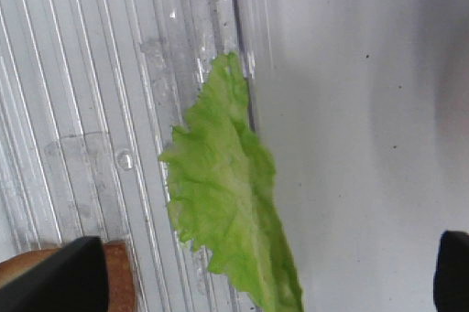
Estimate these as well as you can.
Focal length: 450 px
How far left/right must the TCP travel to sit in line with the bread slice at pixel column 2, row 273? It's 11.6 cm left.
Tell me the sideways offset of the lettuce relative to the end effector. Around 1.9 cm left.
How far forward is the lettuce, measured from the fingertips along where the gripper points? 6.2 cm from the fingertips.
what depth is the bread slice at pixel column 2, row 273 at It's about 19.9 cm away.
